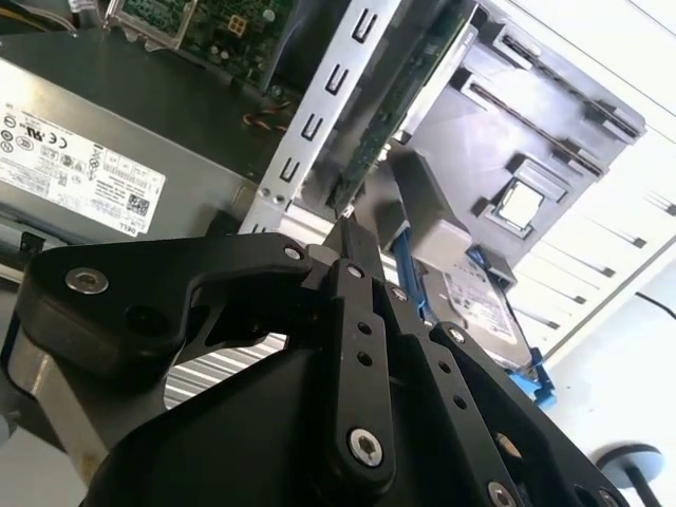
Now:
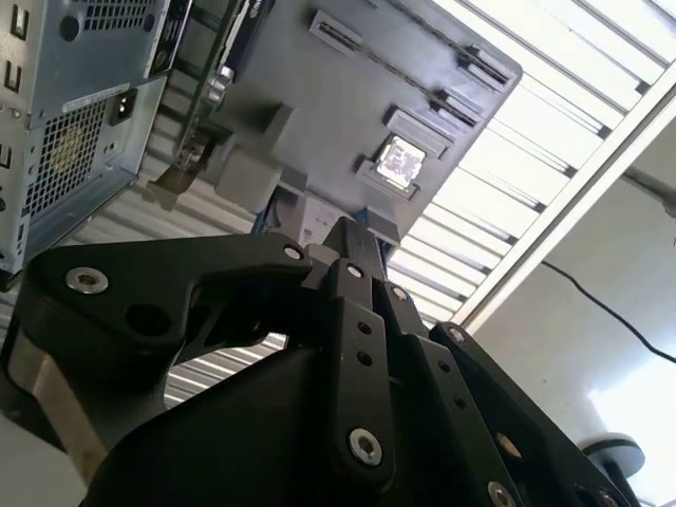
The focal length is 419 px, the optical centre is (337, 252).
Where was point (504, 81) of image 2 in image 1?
[634, 135]
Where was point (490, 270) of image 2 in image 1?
[584, 300]
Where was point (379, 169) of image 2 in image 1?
[501, 212]
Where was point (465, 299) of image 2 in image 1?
[557, 327]
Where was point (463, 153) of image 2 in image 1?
[577, 197]
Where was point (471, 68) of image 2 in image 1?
[606, 123]
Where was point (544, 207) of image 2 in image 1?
[644, 242]
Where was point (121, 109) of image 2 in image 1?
hidden
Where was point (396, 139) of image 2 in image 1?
[518, 184]
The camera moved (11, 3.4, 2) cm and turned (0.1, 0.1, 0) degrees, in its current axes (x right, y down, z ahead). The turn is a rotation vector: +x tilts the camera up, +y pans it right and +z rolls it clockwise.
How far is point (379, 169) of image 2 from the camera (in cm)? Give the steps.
Same point in image 1: (501, 212)
Lens distortion: small
With the camera's turn undone = (501, 212) rotated by (-0.1, -0.1, 0) degrees = (500, 213)
Parallax in x = 500 - 379 = 121 px
Pixels from centre = 500 - 337 = 163 px
Depth = (focal length × move right - pixels from centre × move ahead) / parallax = (419 × 11 - 163 × 2) / 121 = (4609 - 326) / 121 = 4283 / 121 = 35.4 cm
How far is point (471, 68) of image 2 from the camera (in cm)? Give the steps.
Same point in image 1: (606, 123)
Lens distortion: small
With the camera's turn undone = (606, 123) rotated by (-0.1, -0.1, 0) degrees = (605, 124)
Parallax in x = 605 - 471 = 134 px
Pixels from centre = 605 - 337 = 268 px
Depth = (focal length × move right - pixels from centre × move ahead) / parallax = (419 × 11 - 268 × 2) / 134 = (4609 - 536) / 134 = 4073 / 134 = 30.4 cm
